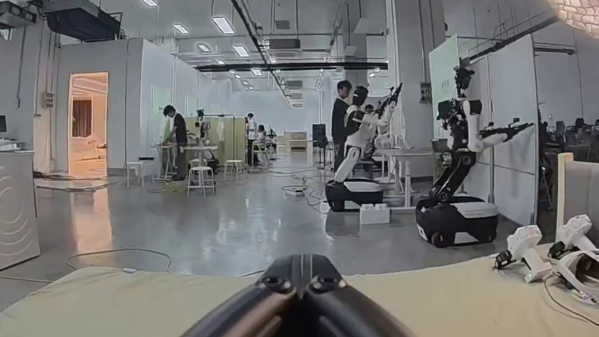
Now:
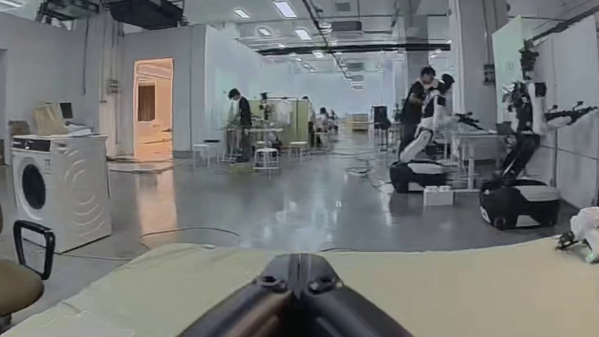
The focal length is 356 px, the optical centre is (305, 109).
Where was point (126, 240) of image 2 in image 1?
[56, 261]
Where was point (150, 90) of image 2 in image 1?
[86, 104]
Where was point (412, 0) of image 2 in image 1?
[351, 19]
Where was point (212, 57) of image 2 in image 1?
[148, 72]
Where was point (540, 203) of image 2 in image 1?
[478, 219]
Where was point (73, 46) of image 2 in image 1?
[9, 56]
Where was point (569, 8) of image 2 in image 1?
[506, 28]
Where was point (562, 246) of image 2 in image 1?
[500, 265]
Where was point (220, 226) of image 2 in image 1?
[152, 248]
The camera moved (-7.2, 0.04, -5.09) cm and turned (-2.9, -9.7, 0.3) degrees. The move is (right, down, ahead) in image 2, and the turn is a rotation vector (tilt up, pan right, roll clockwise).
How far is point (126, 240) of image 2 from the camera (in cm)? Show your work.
In image 1: (56, 261)
Lens distortion: too large to triangulate
Depth by eye ≈ 248.5 cm
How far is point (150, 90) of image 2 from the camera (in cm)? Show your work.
In image 1: (86, 104)
Lens distortion: too large to triangulate
Depth by eye ≈ 741.8 cm
